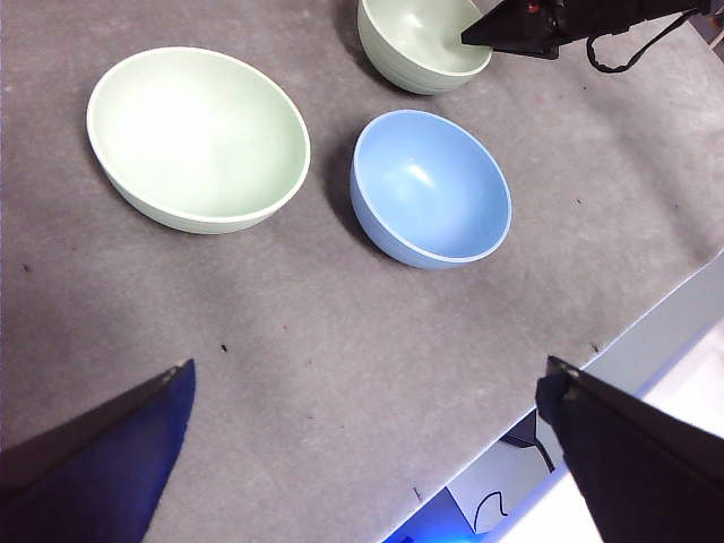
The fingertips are 22.1 centimeters off the table.
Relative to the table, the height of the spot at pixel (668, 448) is 27.8 centimeters.
